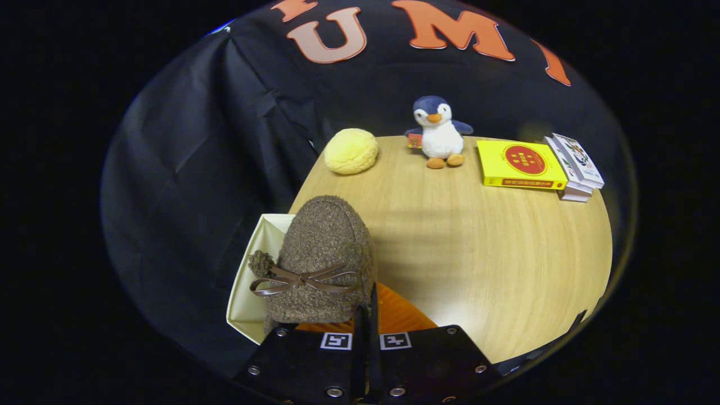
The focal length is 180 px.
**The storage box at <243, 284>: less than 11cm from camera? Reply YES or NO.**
NO

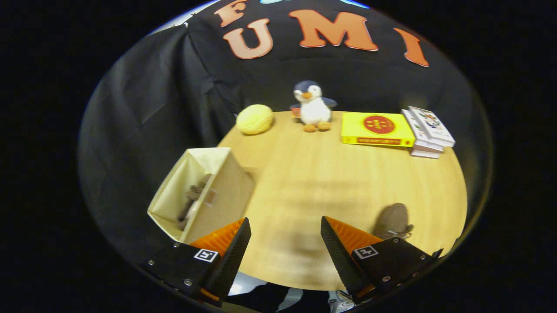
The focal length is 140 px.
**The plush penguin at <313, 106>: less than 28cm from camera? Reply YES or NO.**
NO

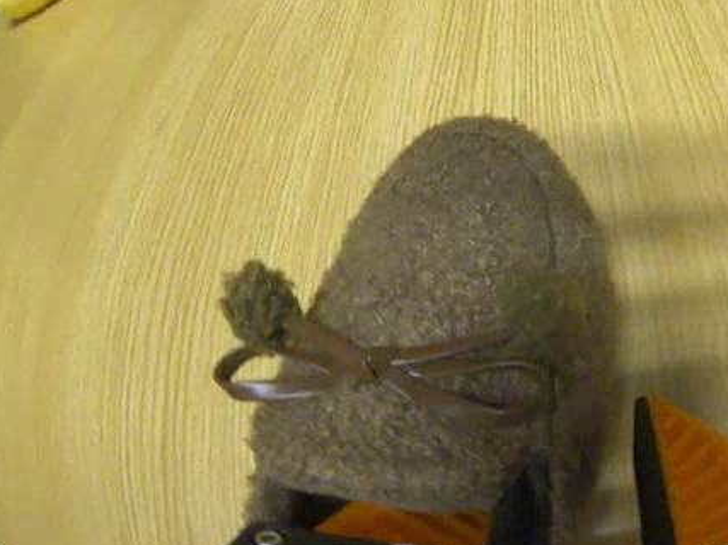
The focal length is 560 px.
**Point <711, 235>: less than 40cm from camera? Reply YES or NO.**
YES

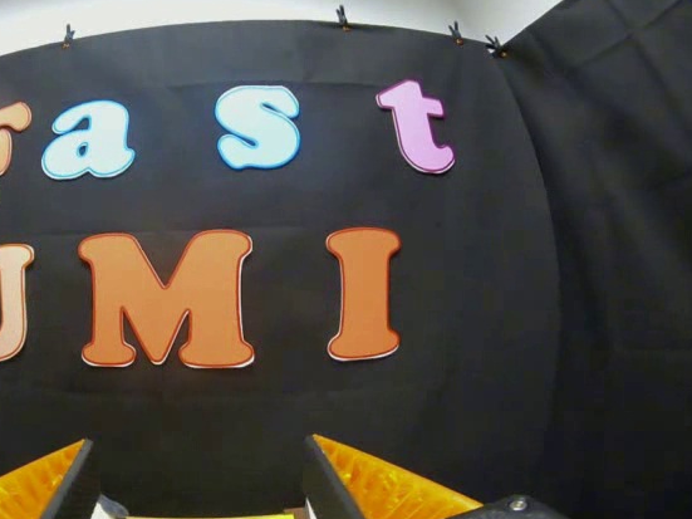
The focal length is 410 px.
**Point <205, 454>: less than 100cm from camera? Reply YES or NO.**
YES

